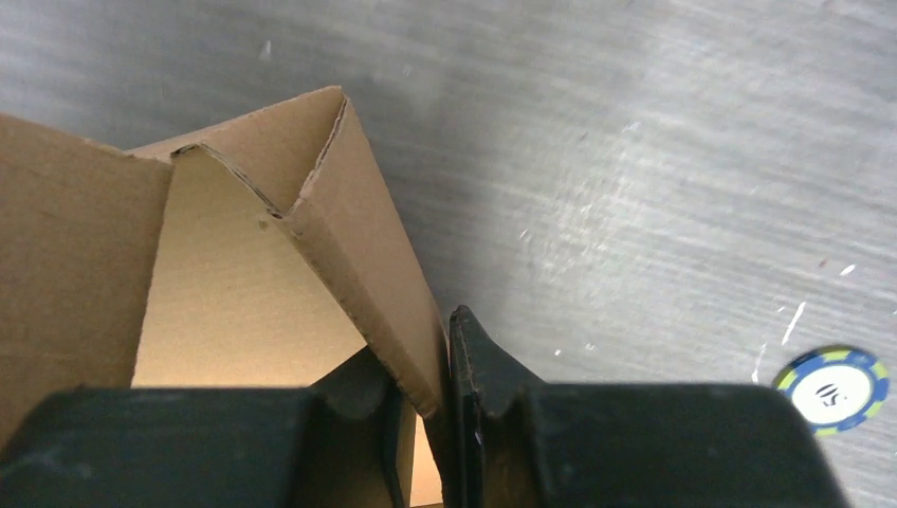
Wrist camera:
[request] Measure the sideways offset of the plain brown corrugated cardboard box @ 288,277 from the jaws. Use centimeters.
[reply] left by 4.9 cm
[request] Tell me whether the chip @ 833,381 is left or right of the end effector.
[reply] right
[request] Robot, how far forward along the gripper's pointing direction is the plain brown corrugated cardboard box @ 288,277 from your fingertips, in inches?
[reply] about 0.5 in
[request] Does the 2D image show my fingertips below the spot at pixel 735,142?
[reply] yes
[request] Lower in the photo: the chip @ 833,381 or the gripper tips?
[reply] the chip @ 833,381
